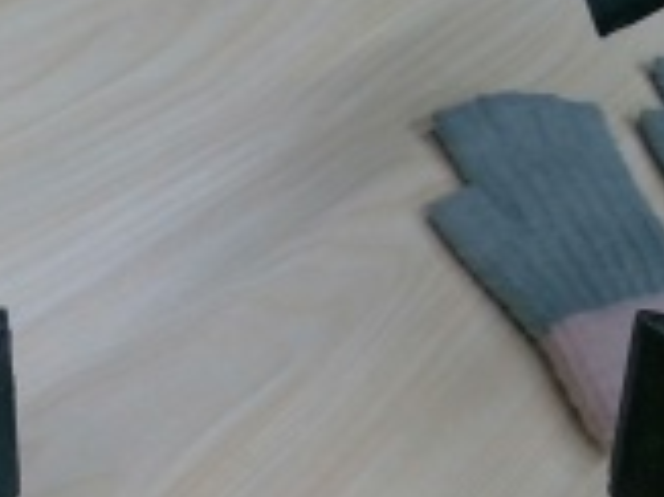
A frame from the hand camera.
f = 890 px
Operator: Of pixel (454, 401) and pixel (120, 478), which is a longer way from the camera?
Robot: pixel (454, 401)
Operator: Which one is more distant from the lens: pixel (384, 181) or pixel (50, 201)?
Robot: pixel (384, 181)
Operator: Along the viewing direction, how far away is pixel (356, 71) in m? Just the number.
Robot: 0.381
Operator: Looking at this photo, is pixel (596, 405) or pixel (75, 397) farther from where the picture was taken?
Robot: pixel (596, 405)
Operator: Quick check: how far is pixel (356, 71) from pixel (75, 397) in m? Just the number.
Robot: 0.192
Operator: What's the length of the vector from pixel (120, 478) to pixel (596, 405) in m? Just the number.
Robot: 0.166
